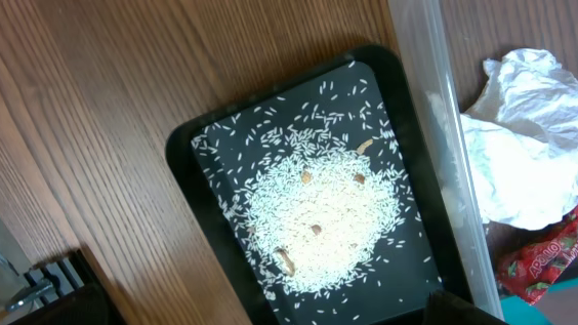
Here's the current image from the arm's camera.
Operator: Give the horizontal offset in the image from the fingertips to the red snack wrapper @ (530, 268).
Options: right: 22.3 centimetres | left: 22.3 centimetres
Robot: right: 22.3 centimetres
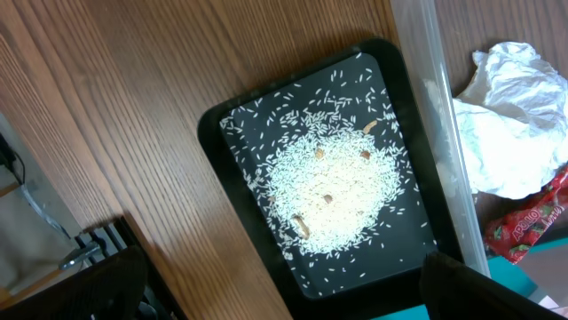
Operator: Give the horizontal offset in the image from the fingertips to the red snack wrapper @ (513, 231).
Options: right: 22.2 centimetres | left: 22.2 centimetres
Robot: right: 22.2 centimetres
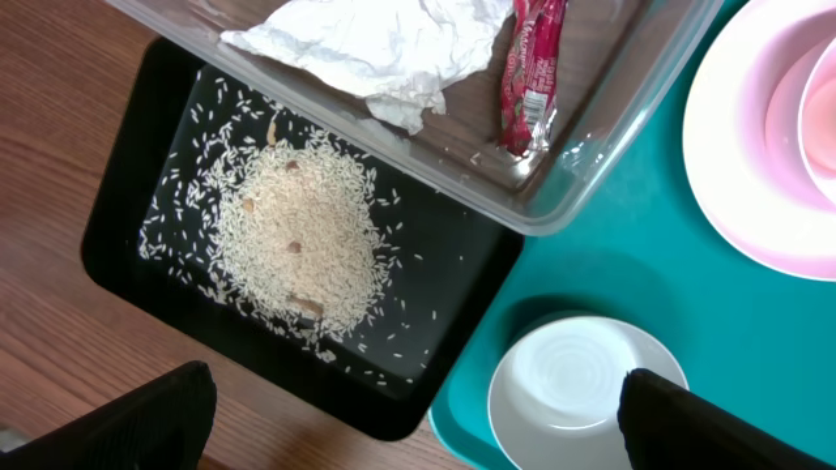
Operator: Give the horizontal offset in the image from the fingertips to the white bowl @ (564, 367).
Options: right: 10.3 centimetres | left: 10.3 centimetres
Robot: right: 10.3 centimetres
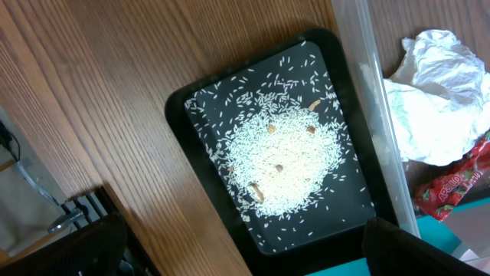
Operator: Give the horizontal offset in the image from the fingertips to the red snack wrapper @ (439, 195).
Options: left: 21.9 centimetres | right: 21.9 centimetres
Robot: right: 21.9 centimetres
